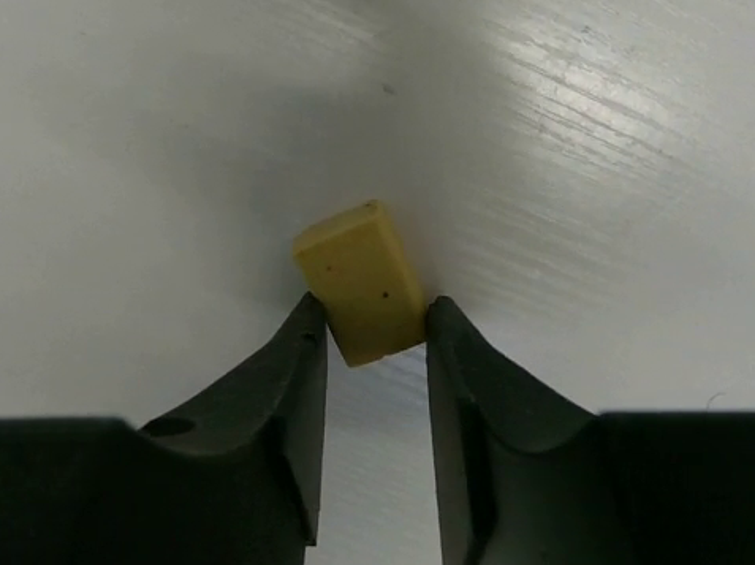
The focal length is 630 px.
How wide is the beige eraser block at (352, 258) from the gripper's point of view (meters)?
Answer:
0.021m
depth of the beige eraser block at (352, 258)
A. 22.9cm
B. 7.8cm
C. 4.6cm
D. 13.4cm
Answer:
D.
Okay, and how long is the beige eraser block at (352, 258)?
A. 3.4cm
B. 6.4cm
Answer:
A.
